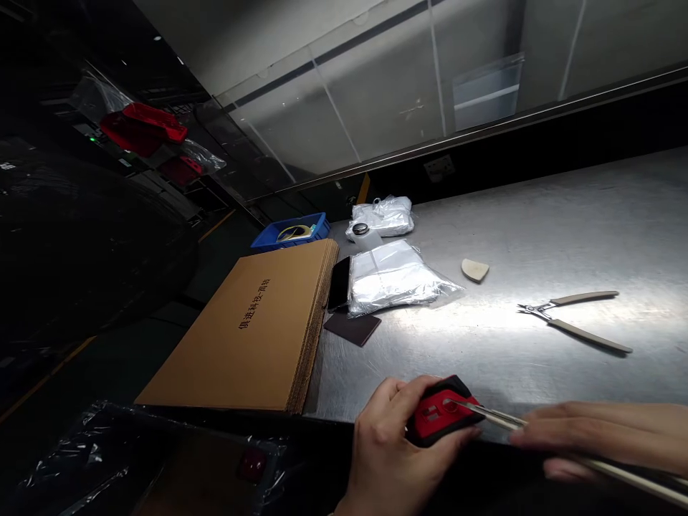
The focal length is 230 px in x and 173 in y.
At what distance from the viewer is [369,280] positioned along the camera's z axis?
47.7 centimetres

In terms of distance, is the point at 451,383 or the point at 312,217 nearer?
the point at 451,383

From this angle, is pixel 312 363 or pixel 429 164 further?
pixel 429 164

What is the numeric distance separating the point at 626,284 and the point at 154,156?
1.039m

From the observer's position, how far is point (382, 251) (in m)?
0.539

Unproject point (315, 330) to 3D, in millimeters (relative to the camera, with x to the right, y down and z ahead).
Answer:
(-55, 190, 446)

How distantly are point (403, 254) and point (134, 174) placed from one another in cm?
382.1

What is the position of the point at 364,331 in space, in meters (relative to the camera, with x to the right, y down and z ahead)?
(0.038, 0.183, 0.423)

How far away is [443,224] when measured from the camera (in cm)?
58.8

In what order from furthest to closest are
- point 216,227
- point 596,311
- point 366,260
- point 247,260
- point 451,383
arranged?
point 216,227, point 247,260, point 366,260, point 596,311, point 451,383

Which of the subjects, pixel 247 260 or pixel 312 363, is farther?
pixel 247 260

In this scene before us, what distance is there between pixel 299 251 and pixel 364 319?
0.335m

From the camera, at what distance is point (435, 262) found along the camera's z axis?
0.492 m

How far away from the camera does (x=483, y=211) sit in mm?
573

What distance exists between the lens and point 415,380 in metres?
0.214

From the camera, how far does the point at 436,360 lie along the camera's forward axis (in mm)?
338

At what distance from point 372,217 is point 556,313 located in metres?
0.473

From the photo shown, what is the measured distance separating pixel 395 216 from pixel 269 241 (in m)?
0.461

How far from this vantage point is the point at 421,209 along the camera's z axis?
2.203 ft

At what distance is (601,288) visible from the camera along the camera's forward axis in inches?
13.32

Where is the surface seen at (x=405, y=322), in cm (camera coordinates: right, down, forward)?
(11.2, 15.5, 40.5)

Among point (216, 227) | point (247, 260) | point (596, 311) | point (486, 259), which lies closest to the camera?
point (596, 311)

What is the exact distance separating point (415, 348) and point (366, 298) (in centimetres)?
14.4
